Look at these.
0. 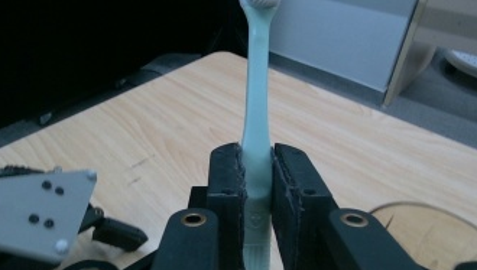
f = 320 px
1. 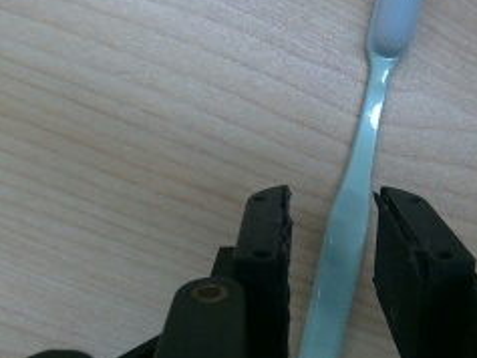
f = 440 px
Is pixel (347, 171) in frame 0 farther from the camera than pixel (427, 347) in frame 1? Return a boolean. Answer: true
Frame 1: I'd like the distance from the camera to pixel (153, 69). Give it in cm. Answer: 13.7cm
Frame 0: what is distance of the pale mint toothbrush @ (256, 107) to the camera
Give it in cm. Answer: 9.9cm
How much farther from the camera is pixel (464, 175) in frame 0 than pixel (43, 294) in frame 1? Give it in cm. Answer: 19.6cm
